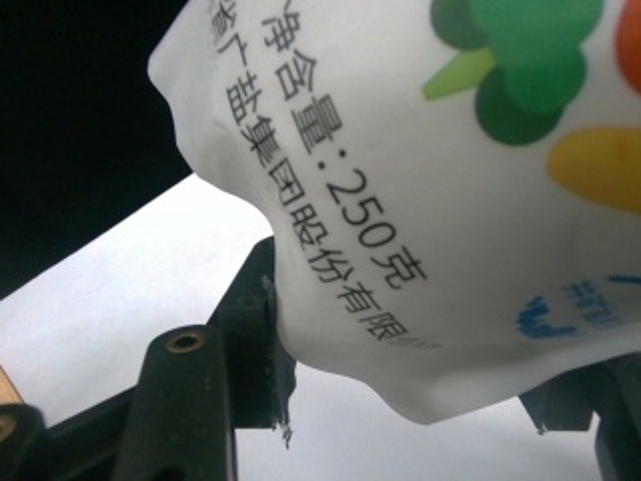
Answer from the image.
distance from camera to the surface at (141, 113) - 94.6 cm
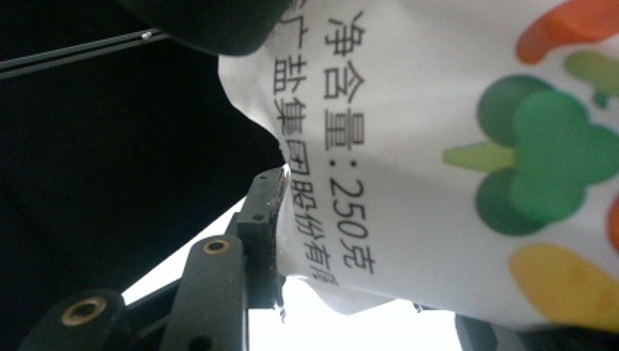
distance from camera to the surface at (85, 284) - 84.8 cm
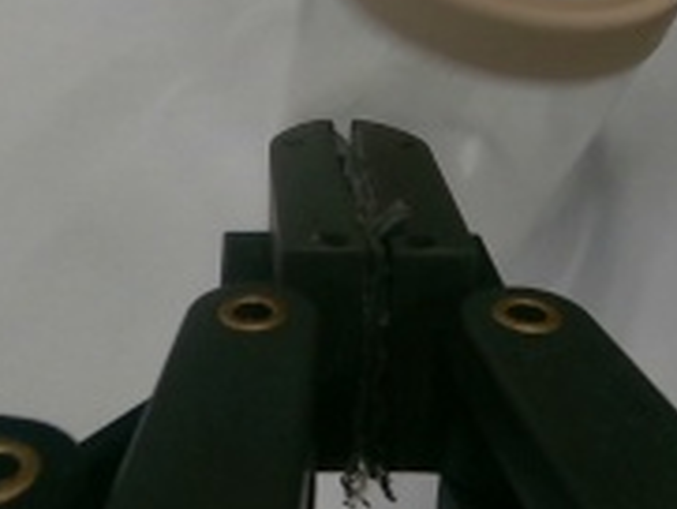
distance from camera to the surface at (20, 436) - 6.3 cm
